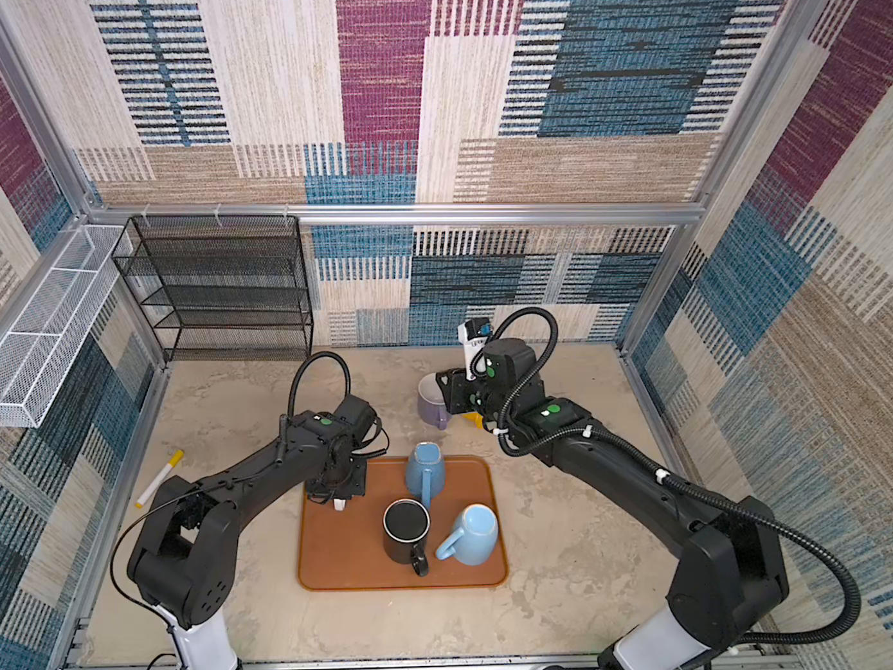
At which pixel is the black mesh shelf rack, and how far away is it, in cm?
(166, 262), 106.7 cm
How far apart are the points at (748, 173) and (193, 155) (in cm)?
98.5
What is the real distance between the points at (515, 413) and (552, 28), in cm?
59.5
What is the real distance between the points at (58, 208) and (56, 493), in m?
0.520
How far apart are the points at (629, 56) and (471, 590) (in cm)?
91.7
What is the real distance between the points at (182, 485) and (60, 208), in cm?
70.9
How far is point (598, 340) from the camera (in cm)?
127.3
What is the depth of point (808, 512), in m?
0.754
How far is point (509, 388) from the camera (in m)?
0.655
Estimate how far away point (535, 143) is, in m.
0.883
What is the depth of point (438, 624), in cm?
83.4
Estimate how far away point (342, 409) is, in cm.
74.8
